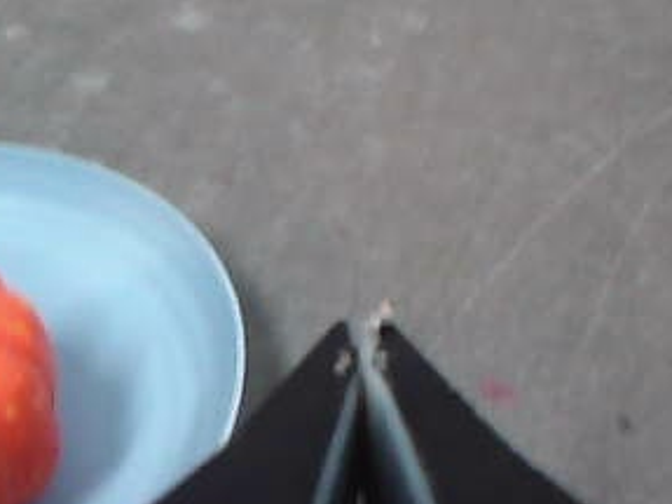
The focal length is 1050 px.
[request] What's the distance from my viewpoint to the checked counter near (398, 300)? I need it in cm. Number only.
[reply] Not in the image
[request] does point (476, 392) exceed 70 centimeters in distance from the camera
[reply] Nope
[request] Give a pixel on a blue plate, and its distance along the optical axis in cm.
[reply] (158, 289), 32.9 centimeters
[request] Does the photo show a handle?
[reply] Nope
